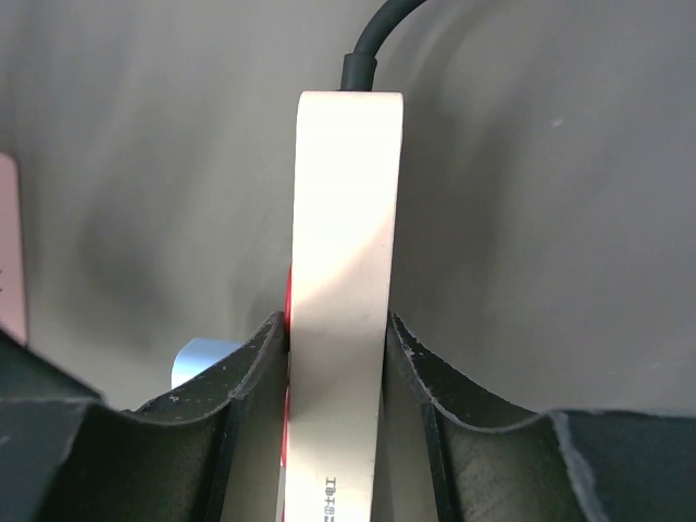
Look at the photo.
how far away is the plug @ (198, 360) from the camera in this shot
15.3cm

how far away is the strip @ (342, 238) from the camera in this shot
11.7cm

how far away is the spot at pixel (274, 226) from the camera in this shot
18.1cm

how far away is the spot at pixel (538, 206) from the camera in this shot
13.9cm

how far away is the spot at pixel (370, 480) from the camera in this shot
13.2cm

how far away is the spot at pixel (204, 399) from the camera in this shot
7.6cm

